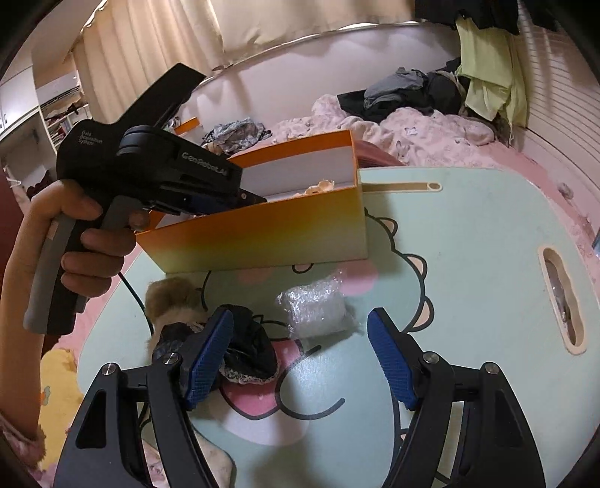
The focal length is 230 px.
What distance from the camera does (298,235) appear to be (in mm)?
170

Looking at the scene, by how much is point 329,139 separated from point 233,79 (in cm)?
142.9

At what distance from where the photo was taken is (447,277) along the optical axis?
0.455 ft

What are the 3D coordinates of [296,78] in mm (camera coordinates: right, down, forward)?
(-5, -1028, 1085)

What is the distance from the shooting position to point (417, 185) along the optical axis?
223 millimetres

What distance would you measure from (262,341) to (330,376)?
0.149 feet

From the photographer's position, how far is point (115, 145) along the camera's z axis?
84mm

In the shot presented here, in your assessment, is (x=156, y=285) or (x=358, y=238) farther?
(x=156, y=285)

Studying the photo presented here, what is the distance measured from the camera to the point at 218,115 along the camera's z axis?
1.352 metres

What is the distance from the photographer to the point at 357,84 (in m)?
1.025

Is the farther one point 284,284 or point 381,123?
point 381,123

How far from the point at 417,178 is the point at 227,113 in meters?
1.533

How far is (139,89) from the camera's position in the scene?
3.751 feet

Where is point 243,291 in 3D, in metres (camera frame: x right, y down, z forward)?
(-0.046, 0.033, 0.193)

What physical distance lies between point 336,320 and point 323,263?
0.220ft

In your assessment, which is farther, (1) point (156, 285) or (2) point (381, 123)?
(2) point (381, 123)

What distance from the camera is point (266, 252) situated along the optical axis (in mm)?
190

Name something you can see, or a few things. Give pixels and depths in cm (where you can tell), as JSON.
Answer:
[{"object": "bench", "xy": [469, 233], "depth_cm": 15.7}, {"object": "clear plastic packet", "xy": [317, 310]}, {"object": "dark lacy cloth", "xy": [248, 349], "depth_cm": 12.3}]
